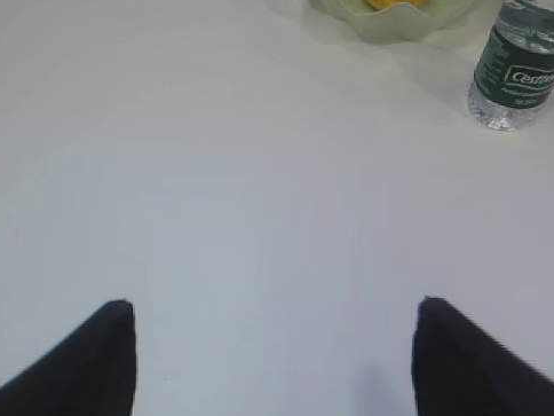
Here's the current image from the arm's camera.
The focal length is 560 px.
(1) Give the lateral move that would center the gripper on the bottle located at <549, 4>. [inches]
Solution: 7.3 inches right
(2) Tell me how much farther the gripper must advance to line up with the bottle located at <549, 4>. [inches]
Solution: 11.7 inches
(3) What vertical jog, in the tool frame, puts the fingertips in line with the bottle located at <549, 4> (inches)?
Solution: 2.1 inches up
